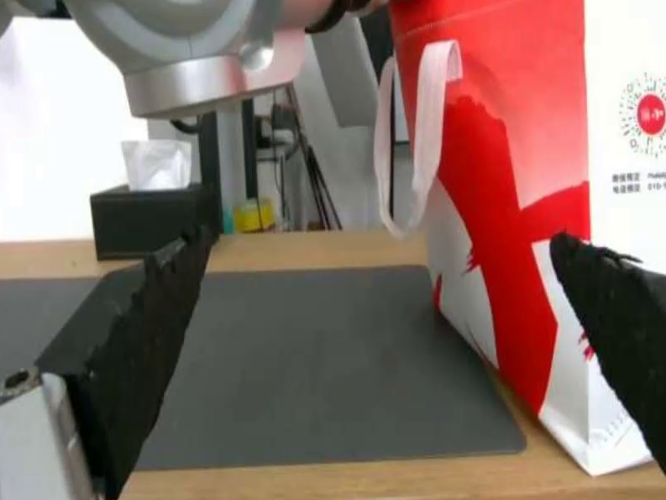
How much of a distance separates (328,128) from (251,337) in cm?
274.6

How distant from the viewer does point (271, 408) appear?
0.37 m

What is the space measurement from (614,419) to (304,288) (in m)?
0.41

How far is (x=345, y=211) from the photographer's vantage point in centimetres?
325.4

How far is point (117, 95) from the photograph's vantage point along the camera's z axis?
2.875 ft

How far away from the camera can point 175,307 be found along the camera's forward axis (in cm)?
10.5

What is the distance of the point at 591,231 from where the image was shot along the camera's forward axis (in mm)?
266

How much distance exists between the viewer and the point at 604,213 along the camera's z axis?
0.27m

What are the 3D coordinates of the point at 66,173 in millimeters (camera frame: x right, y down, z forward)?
(-578, -125, 900)

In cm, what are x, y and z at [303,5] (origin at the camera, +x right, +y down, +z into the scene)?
(-1.8, -11.2, 24.9)

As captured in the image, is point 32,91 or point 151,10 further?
point 32,91

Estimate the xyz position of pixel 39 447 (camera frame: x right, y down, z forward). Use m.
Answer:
(-0.045, 0.023, 0.064)

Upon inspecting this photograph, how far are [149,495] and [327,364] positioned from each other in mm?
189

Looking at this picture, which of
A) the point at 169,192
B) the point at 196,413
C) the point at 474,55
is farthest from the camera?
the point at 169,192

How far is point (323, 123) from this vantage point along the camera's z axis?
3.11 meters

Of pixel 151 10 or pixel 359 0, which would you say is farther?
pixel 359 0

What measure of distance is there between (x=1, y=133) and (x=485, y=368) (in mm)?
1014

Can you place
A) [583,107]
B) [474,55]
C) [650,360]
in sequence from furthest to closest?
[474,55] → [583,107] → [650,360]

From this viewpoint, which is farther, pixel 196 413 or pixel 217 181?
pixel 217 181

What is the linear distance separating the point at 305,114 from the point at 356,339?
9.077 feet

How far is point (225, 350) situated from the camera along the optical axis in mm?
460

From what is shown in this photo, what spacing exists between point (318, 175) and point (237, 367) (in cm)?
260.0

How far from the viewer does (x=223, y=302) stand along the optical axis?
57.8 centimetres
